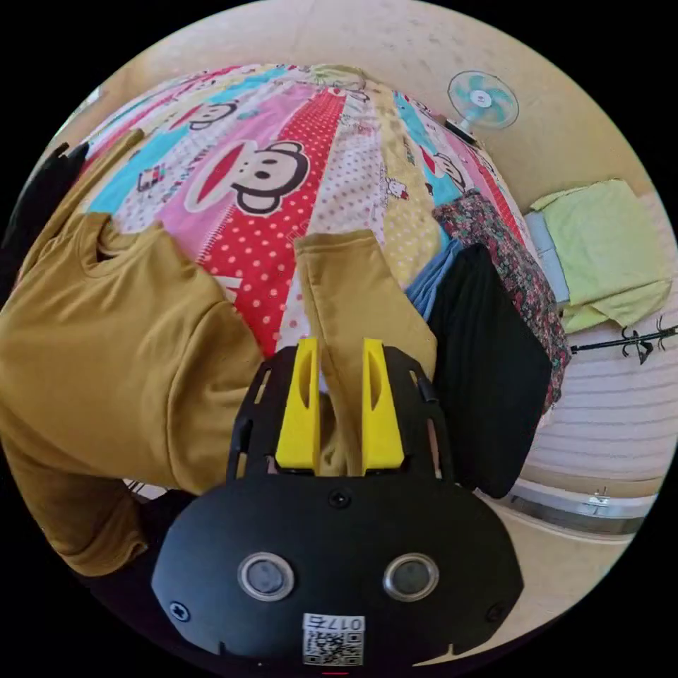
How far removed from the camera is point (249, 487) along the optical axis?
45 mm

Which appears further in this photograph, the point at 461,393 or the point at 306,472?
the point at 461,393

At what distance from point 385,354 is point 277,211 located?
23.0 cm

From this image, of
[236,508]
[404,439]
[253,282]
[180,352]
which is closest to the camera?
[236,508]

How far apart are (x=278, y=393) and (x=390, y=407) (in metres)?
0.05

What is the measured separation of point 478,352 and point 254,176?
36.3cm

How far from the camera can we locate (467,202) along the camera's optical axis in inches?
12.55

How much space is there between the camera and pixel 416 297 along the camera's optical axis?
241mm

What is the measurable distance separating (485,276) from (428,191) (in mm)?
243

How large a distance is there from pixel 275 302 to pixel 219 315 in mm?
59

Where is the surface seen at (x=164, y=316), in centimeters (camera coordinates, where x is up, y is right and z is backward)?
(2.6, -15.5, -13.4)

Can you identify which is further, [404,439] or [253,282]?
[253,282]

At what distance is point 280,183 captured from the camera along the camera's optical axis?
0.22 m

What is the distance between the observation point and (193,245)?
0.559ft

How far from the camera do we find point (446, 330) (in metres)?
0.20

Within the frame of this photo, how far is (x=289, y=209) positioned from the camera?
8.46 inches

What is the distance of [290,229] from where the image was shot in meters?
0.21

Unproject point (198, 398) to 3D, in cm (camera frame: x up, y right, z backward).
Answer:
(-4.4, -11.7, -13.6)

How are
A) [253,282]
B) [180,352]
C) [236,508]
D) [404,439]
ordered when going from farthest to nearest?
[253,282], [180,352], [404,439], [236,508]

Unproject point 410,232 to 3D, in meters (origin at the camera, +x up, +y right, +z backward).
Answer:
(0.178, 0.111, -0.269)

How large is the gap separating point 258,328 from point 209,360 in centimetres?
5.6

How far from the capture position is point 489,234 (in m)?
0.30
